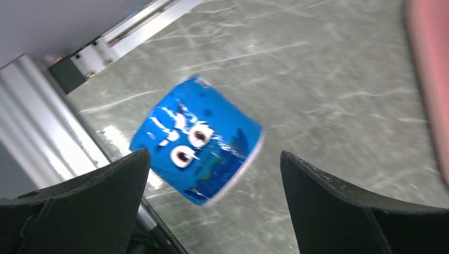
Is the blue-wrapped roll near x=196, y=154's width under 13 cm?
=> Yes
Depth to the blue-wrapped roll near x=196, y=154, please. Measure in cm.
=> Around 21 cm
